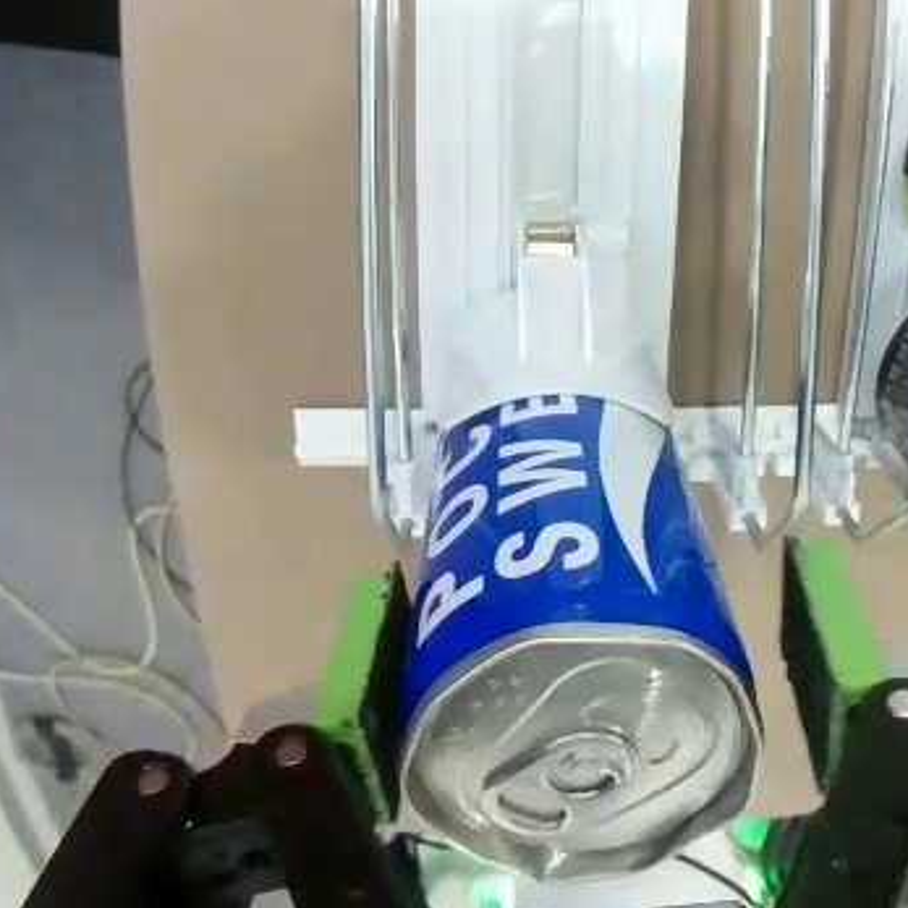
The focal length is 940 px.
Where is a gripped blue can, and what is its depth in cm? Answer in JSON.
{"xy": [584, 720], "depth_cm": 11.2}
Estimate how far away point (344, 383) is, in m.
0.250
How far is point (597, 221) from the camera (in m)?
0.233
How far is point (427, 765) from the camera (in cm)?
11.2
